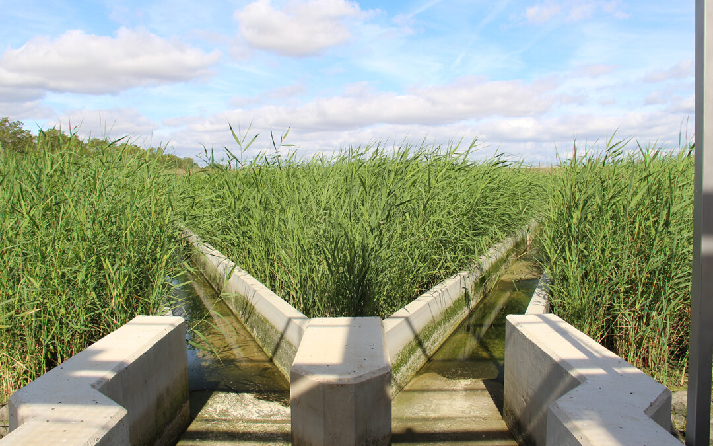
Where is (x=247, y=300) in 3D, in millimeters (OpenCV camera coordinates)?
(-891, 634, 3727)

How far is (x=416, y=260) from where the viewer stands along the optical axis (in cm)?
357

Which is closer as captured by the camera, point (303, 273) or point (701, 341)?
point (701, 341)

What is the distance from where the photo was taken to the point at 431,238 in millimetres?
3789

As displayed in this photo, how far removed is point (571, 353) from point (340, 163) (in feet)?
10.8

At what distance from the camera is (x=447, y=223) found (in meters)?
4.09

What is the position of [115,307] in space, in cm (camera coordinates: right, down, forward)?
(-137, 48, 258)

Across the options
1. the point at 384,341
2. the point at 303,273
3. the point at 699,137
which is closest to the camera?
the point at 699,137

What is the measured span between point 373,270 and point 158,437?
1523mm

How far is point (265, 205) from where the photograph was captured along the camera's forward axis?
441 centimetres

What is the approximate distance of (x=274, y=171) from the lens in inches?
204

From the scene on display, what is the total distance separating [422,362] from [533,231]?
4.41 metres

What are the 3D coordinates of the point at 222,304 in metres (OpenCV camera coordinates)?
(-1.36, 0.83, 4.59)

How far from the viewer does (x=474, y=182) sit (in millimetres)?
4742

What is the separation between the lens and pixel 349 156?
466cm

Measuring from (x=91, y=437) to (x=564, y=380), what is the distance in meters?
1.82

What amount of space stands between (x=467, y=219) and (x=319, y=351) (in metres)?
2.68

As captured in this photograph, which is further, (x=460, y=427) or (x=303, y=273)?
(x=303, y=273)

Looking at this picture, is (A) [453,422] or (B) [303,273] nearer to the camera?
(A) [453,422]

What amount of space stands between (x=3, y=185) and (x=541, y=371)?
3.46 m

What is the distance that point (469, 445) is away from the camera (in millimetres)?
2260

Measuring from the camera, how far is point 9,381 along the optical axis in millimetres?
2453

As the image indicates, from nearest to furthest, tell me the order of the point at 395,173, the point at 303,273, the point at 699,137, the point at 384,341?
the point at 699,137
the point at 384,341
the point at 303,273
the point at 395,173
